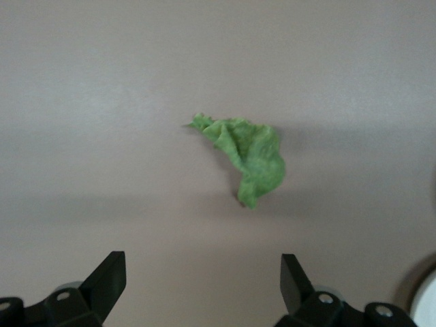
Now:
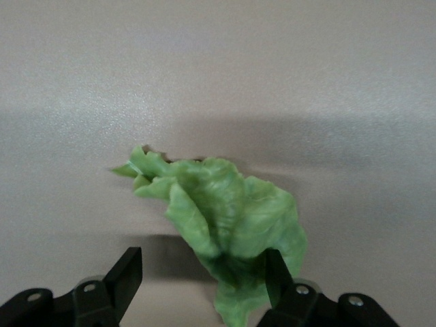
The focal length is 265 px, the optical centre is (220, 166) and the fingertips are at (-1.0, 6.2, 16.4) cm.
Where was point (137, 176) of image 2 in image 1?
[201, 126]
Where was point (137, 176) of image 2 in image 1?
[198, 127]
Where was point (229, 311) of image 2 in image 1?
[248, 193]
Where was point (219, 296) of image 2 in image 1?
[239, 184]
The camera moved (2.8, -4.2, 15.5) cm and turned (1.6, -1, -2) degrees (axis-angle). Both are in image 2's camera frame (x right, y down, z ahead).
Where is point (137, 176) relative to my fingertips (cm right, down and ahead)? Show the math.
Same point in image 1: (198, 127)
Lens distortion: small
Without the rotation = (198, 127) rotated by (-1.6, 1, 2) degrees = (204, 134)
Shift in x = 204 - 137 = 67 px
Pixels from centre = 204 - 220 = -16 px
Depth = (focal length * move right - pixels from centre * move ahead) / shift = (265 * 2.8 - (-16) * 15.5) / 67 = (742 - (-248)) / 67 = 990 / 67 = 14.8 cm
Right of the camera = (x - centre x) * depth / focal length = (137 - 220) * 14.8 / 265 = -4.6 cm
Down from the camera = (y - centre y) * depth / focal length = (176 - 166) * 14.8 / 265 = 0.6 cm
Offset = (right, down, depth) - fingertips = (-4.6, 0.6, 14.8) - (-1.0, 6.2, 16.4) = (-3.6, -5.6, -1.6) cm
Would closing now pinch that exact spot? no
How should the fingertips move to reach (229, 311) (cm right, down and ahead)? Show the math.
Same point in image 1: (248, 193)
Lens distortion: small
Without the rotation = (248, 193) rotated by (-1.6, 1, 2) degrees = (252, 202)
Shift in y = 202 - 311 = -109 px
Pixels from centre = 202 - 166 = 36 px
Depth = (focal length * move down - pixels from centre * move ahead) / shift = (265 * (-4.2) - 36 * 15.5) / (-109) = (-1113 - 558) / (-109) = -1671 / (-109) = 15.3 cm
Right of the camera ≈ 0.6 cm
Down from the camera ≈ 8.5 cm
Offset = (right, down, depth) - fingertips = (0.6, 8.5, 15.3) - (-1.0, 6.2, 16.4) = (1.6, 2.3, -1.1) cm
Would closing now pinch that exact spot? no
